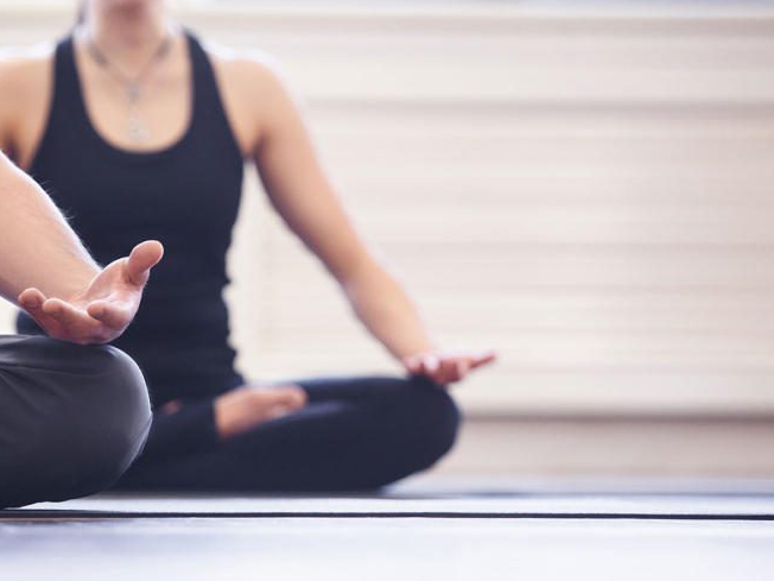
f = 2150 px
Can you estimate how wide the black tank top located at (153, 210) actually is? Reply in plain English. Edge to edge, the black tank top located at (153, 210) spans 0.36 m.
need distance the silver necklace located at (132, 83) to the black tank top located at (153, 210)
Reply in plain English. A string stretched from the silver necklace located at (132, 83) to the black tank top located at (153, 210) would measure 0.25 m.
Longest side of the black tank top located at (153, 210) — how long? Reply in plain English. The physical length of the black tank top located at (153, 210) comes to roughly 0.56 m.
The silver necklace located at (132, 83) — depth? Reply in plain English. The distance from the camera to the silver necklace located at (132, 83) is 3.29 m.
